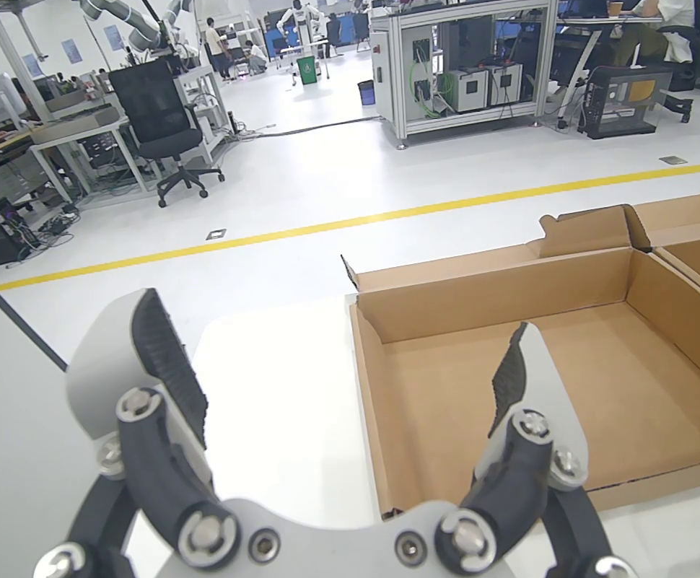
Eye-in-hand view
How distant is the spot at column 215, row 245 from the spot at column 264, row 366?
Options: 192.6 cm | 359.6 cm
192.6 cm
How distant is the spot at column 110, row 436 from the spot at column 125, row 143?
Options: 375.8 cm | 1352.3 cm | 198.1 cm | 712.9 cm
375.8 cm
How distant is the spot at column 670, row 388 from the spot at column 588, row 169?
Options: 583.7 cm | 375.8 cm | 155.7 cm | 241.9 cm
241.9 cm
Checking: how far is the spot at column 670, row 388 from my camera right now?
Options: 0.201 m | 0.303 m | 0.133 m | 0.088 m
0.303 m
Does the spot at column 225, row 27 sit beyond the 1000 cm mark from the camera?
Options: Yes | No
No
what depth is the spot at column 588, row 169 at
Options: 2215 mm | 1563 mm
2215 mm
